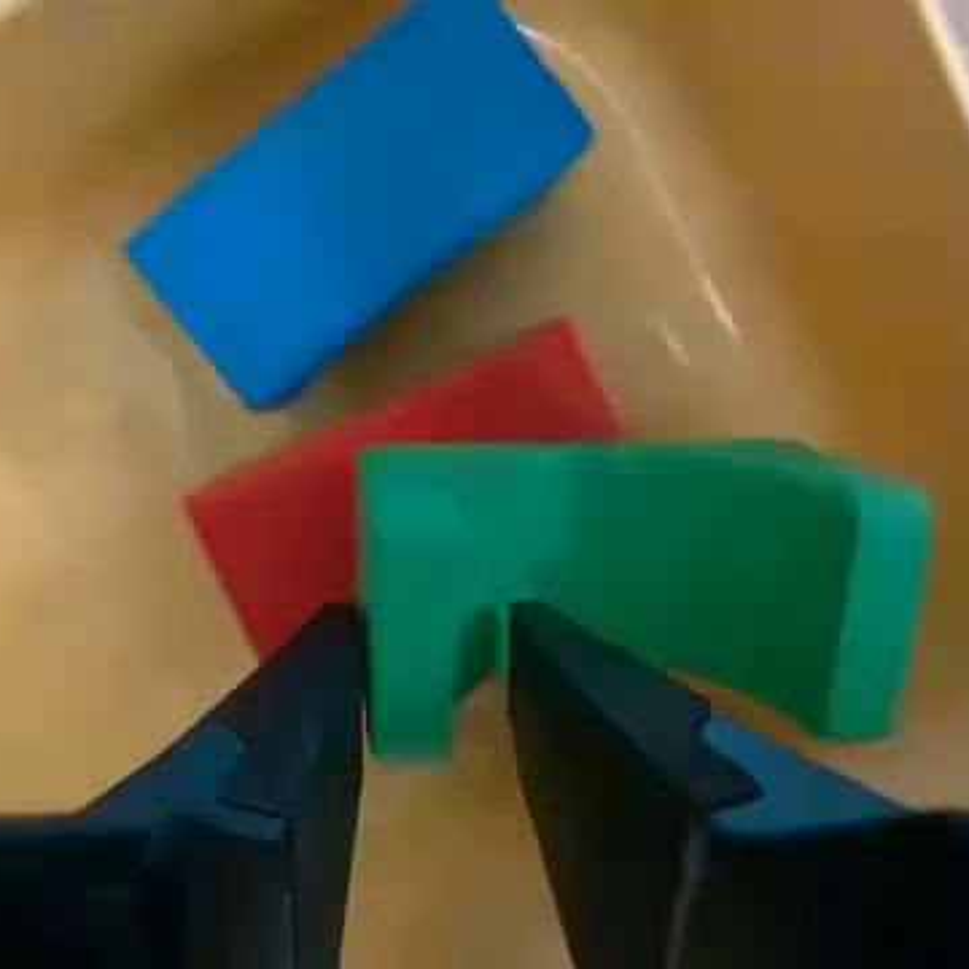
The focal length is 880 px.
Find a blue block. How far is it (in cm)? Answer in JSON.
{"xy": [356, 195], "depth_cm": 11.1}
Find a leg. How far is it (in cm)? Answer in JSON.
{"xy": [426, 687], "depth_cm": 10.5}
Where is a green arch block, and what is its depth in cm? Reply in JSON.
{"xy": [671, 577], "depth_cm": 10.9}
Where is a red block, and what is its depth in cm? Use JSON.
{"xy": [286, 523], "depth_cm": 12.5}
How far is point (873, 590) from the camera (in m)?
0.10
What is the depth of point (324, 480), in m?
0.12
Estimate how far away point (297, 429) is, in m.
0.15
